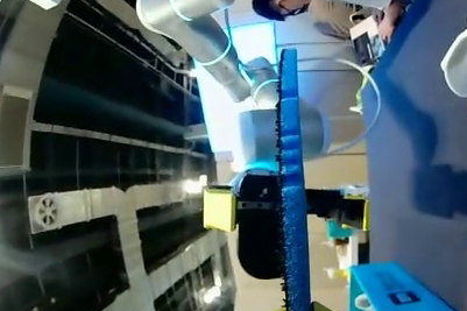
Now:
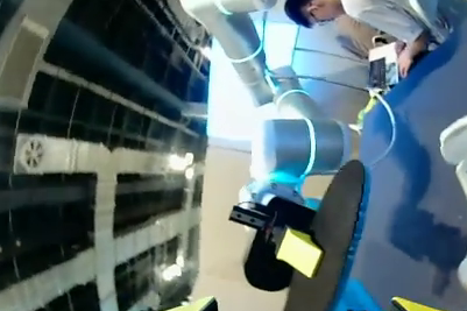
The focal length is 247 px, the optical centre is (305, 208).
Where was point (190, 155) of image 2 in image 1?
[203, 177]
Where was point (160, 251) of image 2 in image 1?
[195, 276]
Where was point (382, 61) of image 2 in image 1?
[365, 36]
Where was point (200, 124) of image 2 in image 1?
[205, 143]
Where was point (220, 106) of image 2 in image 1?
[216, 120]
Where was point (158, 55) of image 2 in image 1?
[147, 87]
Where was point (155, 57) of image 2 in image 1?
[144, 91]
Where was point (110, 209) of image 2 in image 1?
[136, 246]
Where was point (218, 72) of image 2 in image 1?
[204, 87]
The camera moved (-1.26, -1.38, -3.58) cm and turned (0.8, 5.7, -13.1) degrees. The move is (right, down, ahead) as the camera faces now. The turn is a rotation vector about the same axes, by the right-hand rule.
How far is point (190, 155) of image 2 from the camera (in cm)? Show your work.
Same point in image 1: (203, 177)
Lens distortion: too large to triangulate
Depth by eye ≈ 558.8 cm
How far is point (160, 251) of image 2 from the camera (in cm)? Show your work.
Same point in image 1: (195, 276)
Lens distortion: too large to triangulate
Depth by eye ≈ 502.2 cm
